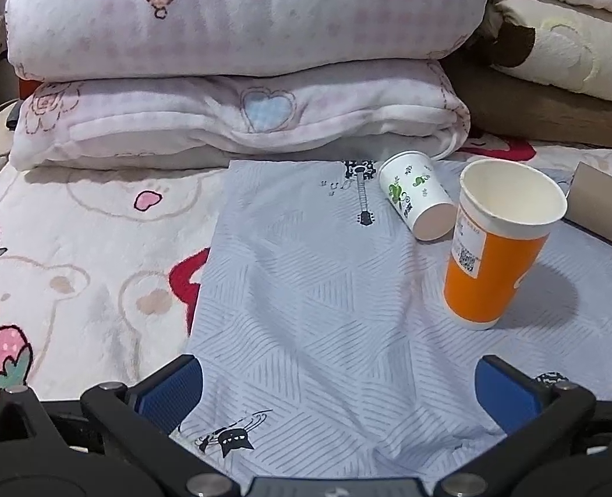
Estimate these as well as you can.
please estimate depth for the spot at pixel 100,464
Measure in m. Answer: approximately 0.062 m
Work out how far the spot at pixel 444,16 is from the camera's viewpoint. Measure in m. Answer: approximately 0.458 m
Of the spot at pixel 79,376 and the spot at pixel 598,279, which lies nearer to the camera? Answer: the spot at pixel 79,376
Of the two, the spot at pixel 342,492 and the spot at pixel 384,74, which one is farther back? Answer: the spot at pixel 384,74
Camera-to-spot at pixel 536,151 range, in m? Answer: approximately 0.652 m
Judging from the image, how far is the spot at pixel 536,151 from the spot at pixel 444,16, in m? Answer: approximately 0.319 m
